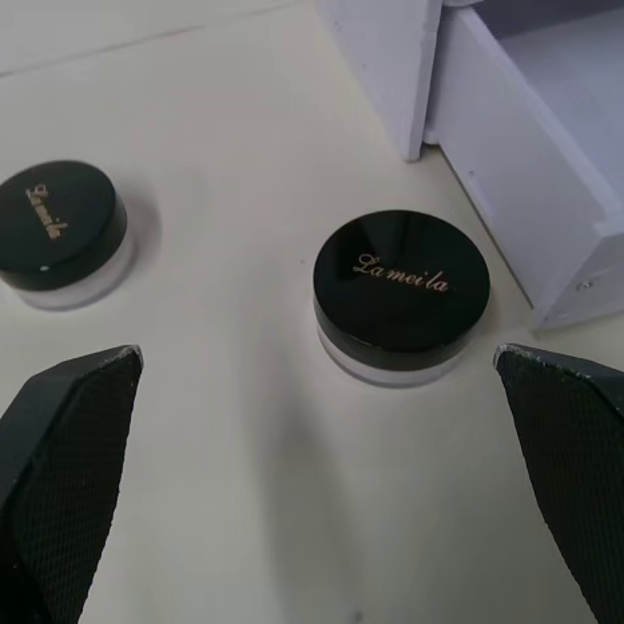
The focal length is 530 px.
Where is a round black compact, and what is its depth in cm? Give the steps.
Position in the image: (401, 279)
Endpoints: (314, 298), (488, 298)
Size in pixels = 488 - 314 = 174 px
Physical size: about 5.0 cm
Distance = focal length * physical size / size in pixels = 530 * 5.0 / 174 = 15.2 cm
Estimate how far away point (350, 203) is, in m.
0.202
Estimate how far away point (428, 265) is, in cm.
15.8
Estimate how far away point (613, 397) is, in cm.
7.1
